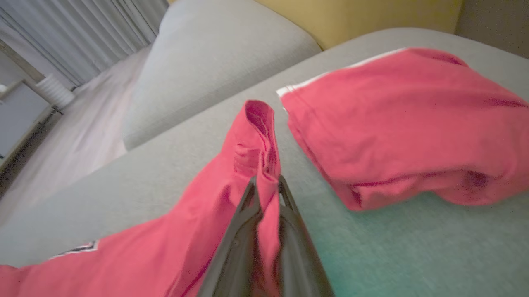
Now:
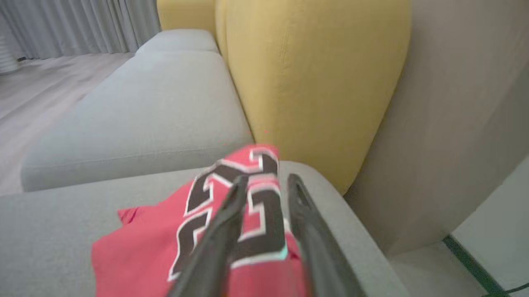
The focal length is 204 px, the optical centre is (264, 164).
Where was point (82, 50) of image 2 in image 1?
[113, 60]
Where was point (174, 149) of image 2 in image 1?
[244, 72]
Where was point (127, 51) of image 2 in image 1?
[148, 43]
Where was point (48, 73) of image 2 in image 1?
[98, 89]
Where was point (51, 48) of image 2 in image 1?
[90, 69]
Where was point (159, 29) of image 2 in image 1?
[167, 6]
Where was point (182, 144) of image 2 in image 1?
[249, 65]
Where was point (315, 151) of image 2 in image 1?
[399, 15]
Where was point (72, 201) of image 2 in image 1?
[183, 126]
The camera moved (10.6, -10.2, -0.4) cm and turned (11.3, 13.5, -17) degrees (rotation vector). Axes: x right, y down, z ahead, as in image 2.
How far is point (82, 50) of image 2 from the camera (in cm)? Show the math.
Same point in image 1: (113, 60)
Lens distortion: too large to triangulate
Depth ≈ 275.0 cm
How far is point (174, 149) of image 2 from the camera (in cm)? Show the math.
Same point in image 1: (244, 72)
Lens distortion: small
With the camera's turn undone = (244, 72) rotated by (-11.3, -13.5, 17) degrees = (219, 106)
Shift in x = 219 - 174 = 45 px
Pixels from centre = 219 - 264 = -45 px
Depth = (focal length × move right - pixels from centre × move ahead) / shift = (204 × 10.6 - (-45) × (-0.4)) / 45 = (2162.4 - 18) / 45 = 2144.4 / 45 = 47.7 cm
